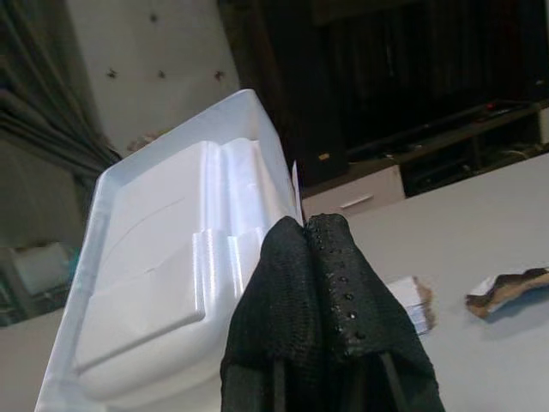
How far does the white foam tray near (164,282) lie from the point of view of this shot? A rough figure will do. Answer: Roughly 13 centimetres from the viewpoint.
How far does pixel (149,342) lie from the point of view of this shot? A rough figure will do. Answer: Roughly 12 centimetres from the viewpoint.
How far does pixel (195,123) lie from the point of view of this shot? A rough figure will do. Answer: Roughly 21 centimetres from the viewpoint.
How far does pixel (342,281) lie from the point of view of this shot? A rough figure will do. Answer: Roughly 6 centimetres from the viewpoint.
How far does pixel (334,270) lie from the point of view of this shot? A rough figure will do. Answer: Roughly 7 centimetres from the viewpoint.
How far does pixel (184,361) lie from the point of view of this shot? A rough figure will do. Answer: Roughly 11 centimetres from the viewpoint.
